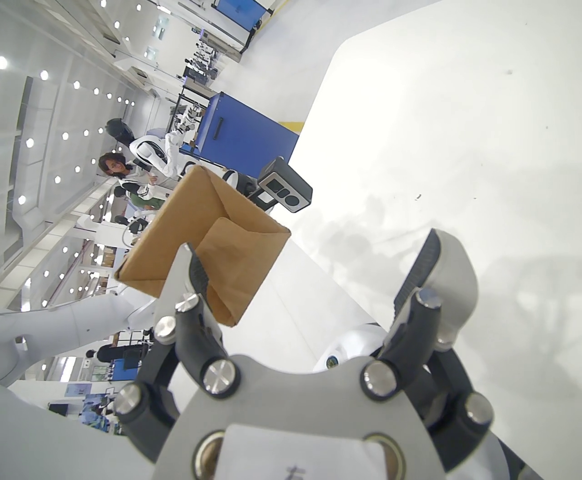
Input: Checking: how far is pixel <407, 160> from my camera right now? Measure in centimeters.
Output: 38.5 centimeters
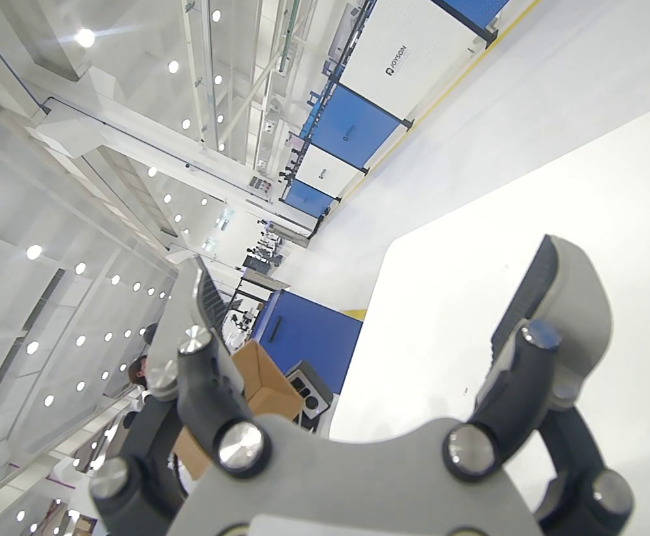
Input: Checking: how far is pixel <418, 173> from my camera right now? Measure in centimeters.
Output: 306.1 centimeters
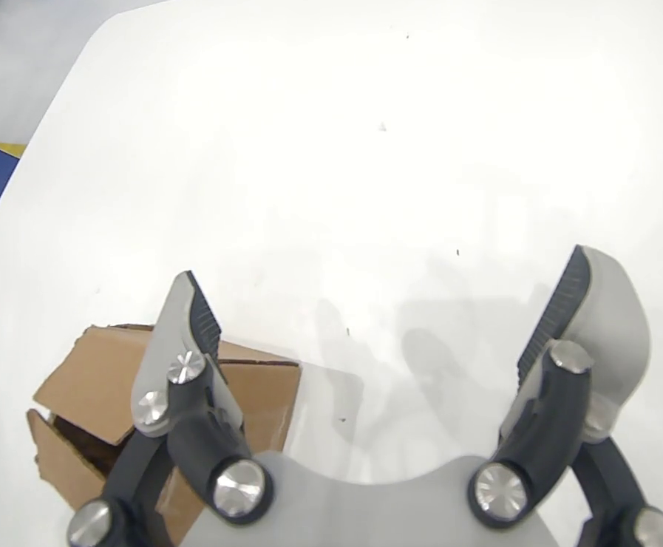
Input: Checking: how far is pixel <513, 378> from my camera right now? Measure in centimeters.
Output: 16.8 centimeters
